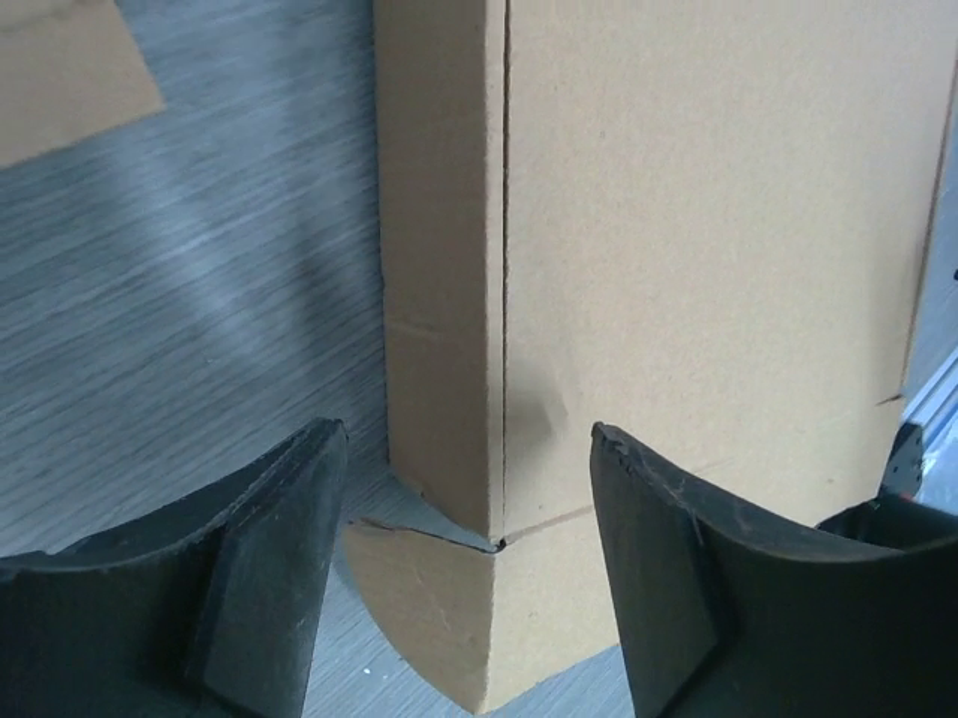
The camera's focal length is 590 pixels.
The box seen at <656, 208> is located 83 millimetres from the end effector's fingertips.
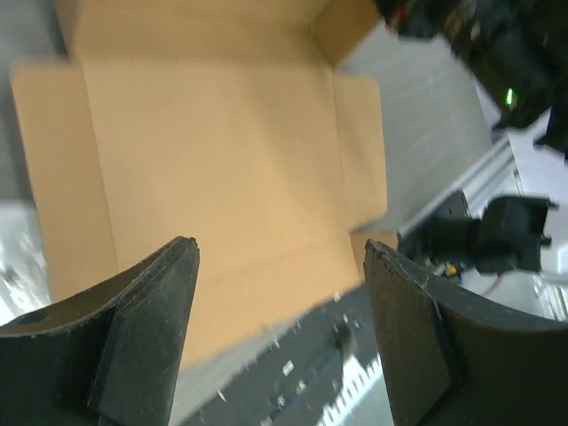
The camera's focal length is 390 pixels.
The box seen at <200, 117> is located 210 millimetres from the end effector's fingertips.
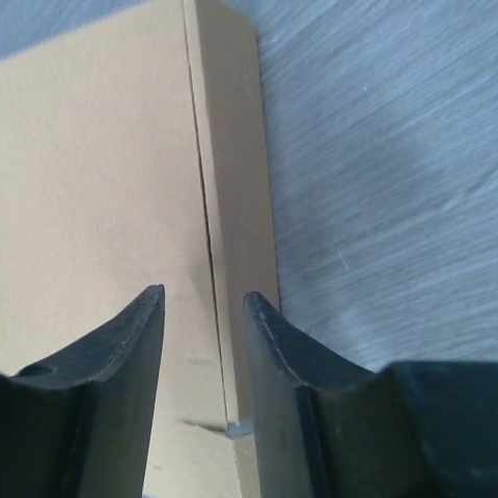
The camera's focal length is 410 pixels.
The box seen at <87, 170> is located 89 millimetres from the end effector's fingertips.
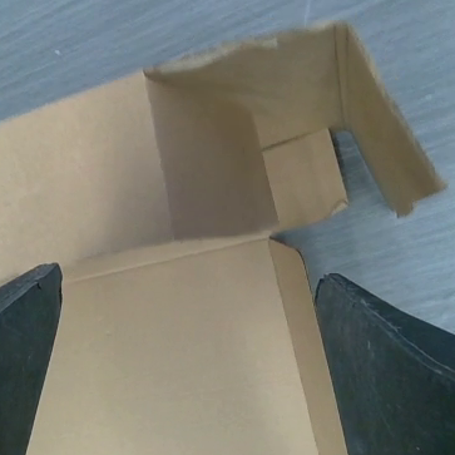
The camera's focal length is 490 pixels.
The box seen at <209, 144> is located 73 millimetres from the end effector's fingertips.
